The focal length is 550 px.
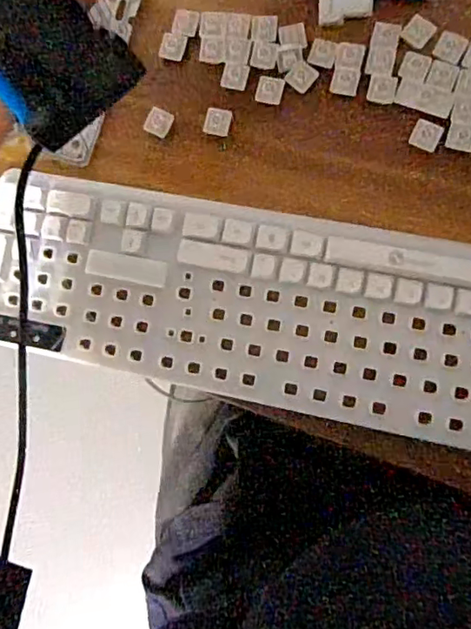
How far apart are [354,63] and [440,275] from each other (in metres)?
0.150

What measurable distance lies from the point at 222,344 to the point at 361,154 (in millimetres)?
158

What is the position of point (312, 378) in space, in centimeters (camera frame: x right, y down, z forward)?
(4.9, 4.1, 35.9)

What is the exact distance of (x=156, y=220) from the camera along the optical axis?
37.0 centimetres

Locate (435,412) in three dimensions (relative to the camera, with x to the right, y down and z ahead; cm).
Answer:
(12.4, 6.0, 34.9)

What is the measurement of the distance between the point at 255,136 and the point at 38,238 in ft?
0.552

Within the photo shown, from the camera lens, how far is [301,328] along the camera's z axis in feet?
1.183

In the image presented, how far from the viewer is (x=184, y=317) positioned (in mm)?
370

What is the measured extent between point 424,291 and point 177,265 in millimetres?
161

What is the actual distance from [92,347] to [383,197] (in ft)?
0.732

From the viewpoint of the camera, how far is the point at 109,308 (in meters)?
0.376

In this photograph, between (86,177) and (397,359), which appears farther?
(86,177)

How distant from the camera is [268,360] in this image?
362 mm

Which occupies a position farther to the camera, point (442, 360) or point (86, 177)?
point (86, 177)

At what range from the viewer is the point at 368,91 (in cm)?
36.2

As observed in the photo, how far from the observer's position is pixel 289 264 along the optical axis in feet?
1.185

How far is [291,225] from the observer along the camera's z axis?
0.362 meters

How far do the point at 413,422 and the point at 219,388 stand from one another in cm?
12.4

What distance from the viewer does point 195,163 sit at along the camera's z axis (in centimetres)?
38.7

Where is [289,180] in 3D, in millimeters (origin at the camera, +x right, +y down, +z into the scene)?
(38, -94, 382)
